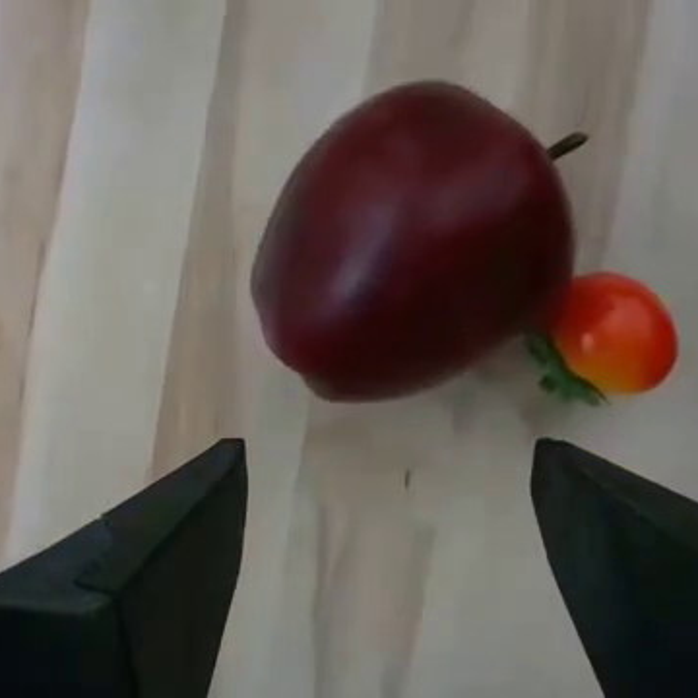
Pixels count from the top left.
Seen by the camera, which item is not farther right, the small tomato located at <615, 332> or the apple?
the apple

For someone standing behind the camera and facing the same way, is the apple to their left or right of the small tomato located at <615, 332>?
left

